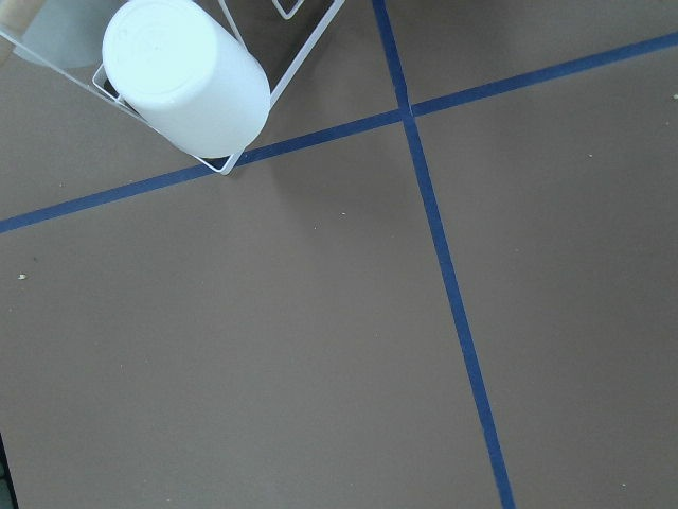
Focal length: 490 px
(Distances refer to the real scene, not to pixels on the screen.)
Distance from pixel [451, 381] to pixel [366, 234]? Reply in plain English.
Answer:
Somewhere around 13.3 cm.
What's the depth to pixel [451, 381]? Reply in plain English.
Answer:
Its depth is about 38.6 cm.
In this photo, does pixel [587, 140] lie less than 20 cm from the point the shot was taken from? (yes/no)
Answer:
no
Work out how far pixel [350, 179] is from the camera's viewpoint. Reply in plain English.
Answer:
Close to 39.3 cm.
Roughly how far is pixel [602, 453] from pixel [449, 230] in the actual scene? Reply in plain English.
Answer:
Roughly 20.7 cm in a straight line.
distance from camera to pixel [554, 175]? Reply in plain English.
Answer:
Approximately 37.9 cm.
